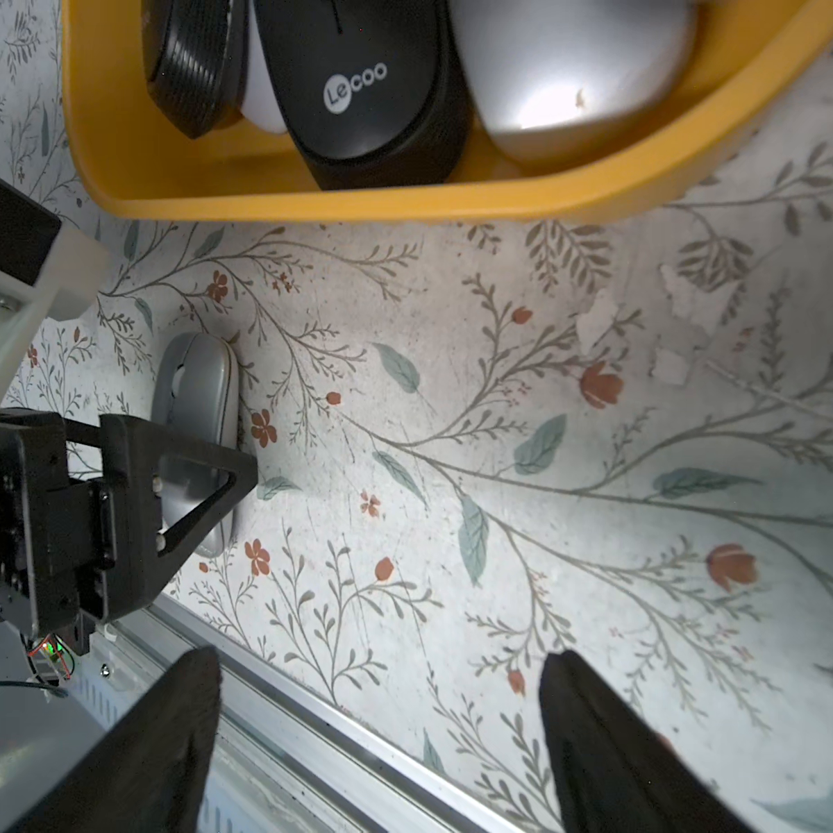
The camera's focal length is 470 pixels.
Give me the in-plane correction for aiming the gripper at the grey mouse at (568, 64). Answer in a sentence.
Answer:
Move 4.6 cm right and 10.8 cm up.
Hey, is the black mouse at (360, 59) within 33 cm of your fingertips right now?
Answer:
Yes.
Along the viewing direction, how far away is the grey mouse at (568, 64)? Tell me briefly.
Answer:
Close to 12.0 cm.
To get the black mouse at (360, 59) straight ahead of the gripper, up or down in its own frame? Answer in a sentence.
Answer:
You'd move up.
